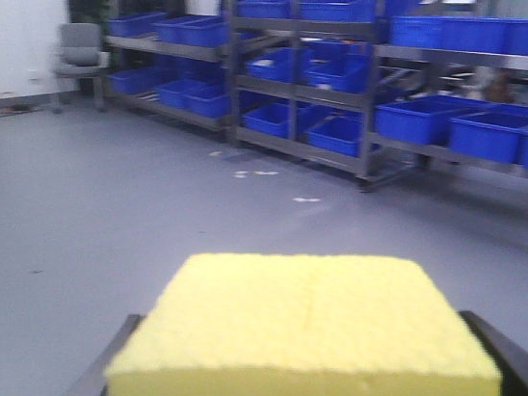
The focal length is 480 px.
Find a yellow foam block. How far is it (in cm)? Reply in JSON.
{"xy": [305, 356], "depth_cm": 7.7}
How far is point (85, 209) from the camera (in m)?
2.596
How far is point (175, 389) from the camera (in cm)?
7.5
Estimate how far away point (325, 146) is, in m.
3.078
